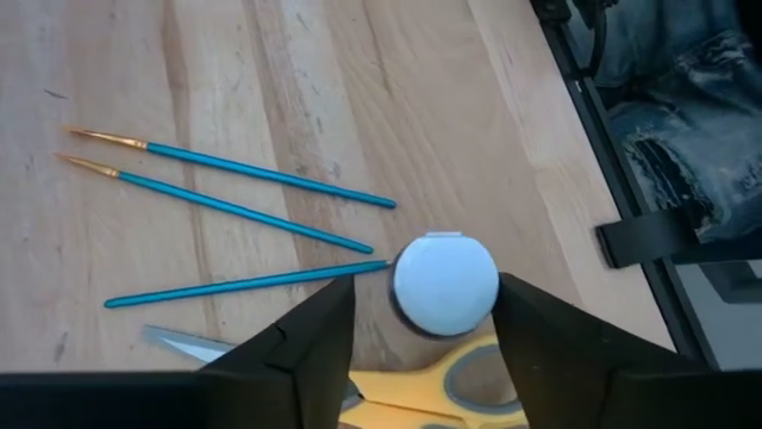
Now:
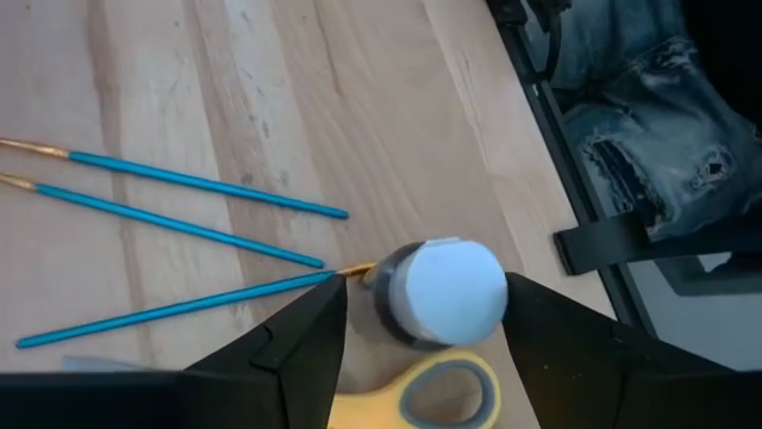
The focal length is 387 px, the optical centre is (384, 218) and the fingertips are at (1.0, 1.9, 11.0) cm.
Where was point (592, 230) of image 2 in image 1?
[635, 224]
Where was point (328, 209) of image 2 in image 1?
[376, 198]
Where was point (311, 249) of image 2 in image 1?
[361, 236]
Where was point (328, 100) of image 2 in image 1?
[377, 96]
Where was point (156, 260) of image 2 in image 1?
[221, 241]
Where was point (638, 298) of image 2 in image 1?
[683, 293]
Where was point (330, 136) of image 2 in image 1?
[379, 130]
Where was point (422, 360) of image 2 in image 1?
[461, 344]
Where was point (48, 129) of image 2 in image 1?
[130, 123]
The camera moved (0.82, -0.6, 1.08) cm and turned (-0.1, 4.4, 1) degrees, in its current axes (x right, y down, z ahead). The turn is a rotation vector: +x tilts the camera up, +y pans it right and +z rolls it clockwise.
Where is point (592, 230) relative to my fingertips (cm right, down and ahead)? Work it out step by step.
Match in image 1: (635, 224)
Lens distortion: small
Without the rotation = (635, 224) rotated by (0.1, -4.4, -1) degrees = (595, 219)
Parallax in y = 219 - 230 = -11 px
Pixels from centre = 219 - 218 = 1 px
Depth = (focal length · move down - pixels from centre · move ahead) / parallax = (387 · (-0.6) - 1 · 1.08) / (-11) = (-232.2 - 1.08) / (-11) = -233.28 / (-11) = 21.2 cm
Right of the camera = (x - centre x) · depth / focal length = (592 - 384) · 21.2 / 387 = 11.4 cm
Down from the camera = (y - centre y) · depth / focal length = (230 - 218) · 21.2 / 387 = 0.7 cm
From the fingertips = (right, down, depth) - fingertips = (11.4, 0.7, 21.2) - (1.0, 1.9, 11.0) = (10.4, -1.2, 10.2) cm
Would closing now pinch that exact spot? no
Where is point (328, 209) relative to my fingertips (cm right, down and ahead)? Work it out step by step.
Match in image 1: (376, 198)
Lens distortion: small
Without the rotation = (376, 198) rotated by (0.1, -4.4, -1) degrees = (346, 198)
Parallax in x = 346 - 328 = 18 px
Pixels from centre = 346 - 384 = -38 px
Depth = (focal length · move right - pixels from centre · move ahead) / parallax = (387 · 0.82 - (-38) · 1.08) / 18 = (317.34 - (-41.04)) / 18 = 358.38 / 18 = 19.9 cm
Right of the camera = (x - centre x) · depth / focal length = (328 - 384) · 19.9 / 387 = -2.9 cm
Down from the camera = (y - centre y) · depth / focal length = (209 - 218) · 19.9 / 387 = -0.5 cm
From the fingertips = (right, down, depth) - fingertips = (-2.9, -0.5, 19.9) - (1.0, 1.9, 11.0) = (-3.9, -2.4, 8.9) cm
Would closing now pinch that exact spot? no
